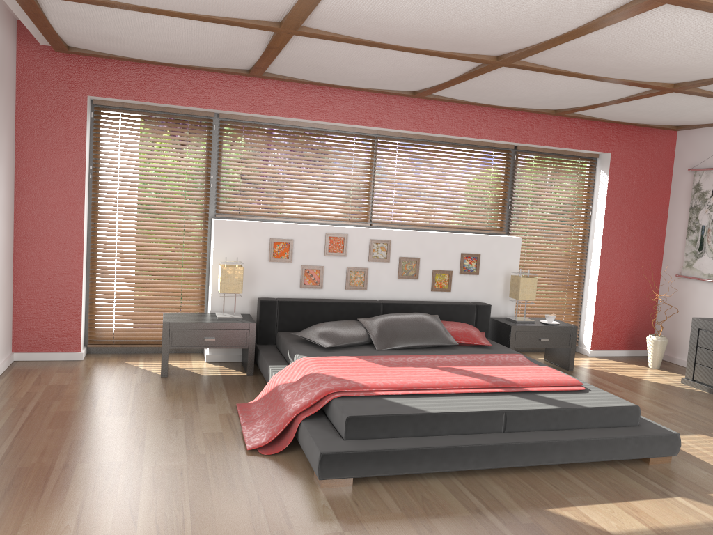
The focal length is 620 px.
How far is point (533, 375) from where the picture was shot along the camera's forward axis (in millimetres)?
4041

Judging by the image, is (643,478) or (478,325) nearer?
(643,478)

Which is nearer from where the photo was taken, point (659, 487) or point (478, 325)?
point (659, 487)

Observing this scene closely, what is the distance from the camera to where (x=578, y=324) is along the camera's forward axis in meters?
6.58

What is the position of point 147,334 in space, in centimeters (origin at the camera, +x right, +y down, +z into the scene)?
(-179, 58, 530)

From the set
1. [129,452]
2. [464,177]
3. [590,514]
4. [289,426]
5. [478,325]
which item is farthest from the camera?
[464,177]

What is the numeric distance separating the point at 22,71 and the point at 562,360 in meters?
5.19

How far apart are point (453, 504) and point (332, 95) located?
3636mm

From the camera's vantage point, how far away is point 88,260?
5136 millimetres

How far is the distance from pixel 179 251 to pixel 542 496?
354 cm

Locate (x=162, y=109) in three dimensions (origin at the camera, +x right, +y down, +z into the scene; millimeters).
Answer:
(-1610, -1315, 5126)

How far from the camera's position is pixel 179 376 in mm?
4731

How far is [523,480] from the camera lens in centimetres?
327

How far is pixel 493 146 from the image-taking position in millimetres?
6043

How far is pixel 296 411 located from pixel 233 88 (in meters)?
2.91

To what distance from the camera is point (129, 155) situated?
201 inches

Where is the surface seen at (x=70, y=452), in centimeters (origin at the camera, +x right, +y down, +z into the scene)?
(-150, 97, 323)

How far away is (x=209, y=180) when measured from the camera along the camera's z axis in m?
5.35

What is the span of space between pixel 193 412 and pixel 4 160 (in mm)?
2291

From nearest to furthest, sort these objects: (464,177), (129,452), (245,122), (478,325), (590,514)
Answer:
(590,514), (129,452), (245,122), (478,325), (464,177)

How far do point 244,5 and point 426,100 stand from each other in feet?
9.10

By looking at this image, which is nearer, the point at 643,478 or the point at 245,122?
the point at 643,478

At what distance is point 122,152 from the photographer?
5149 millimetres
